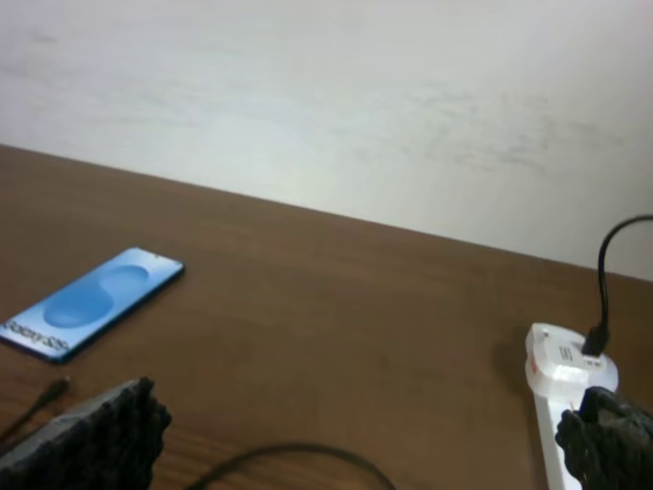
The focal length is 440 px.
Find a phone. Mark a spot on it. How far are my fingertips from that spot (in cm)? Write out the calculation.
Where the fingertips would meet: pixel (369, 406), depth: about 9.5 cm
Phone: pixel (64, 321), depth: about 38.7 cm
Forward = object depth - fingertip depth = 38.7 - 9.5 = 29.2 cm
Right of the fingertips: about -27.0 cm
Down from the fingertips: about 3.4 cm
Total distance = sqrt(forward^2 + right^2 + down^2) = sqrt(29.2^2 + (-27.0)^2 + 3.4^2) = 39.9 cm
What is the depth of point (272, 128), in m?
0.605
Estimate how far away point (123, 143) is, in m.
0.652
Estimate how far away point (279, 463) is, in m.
0.316
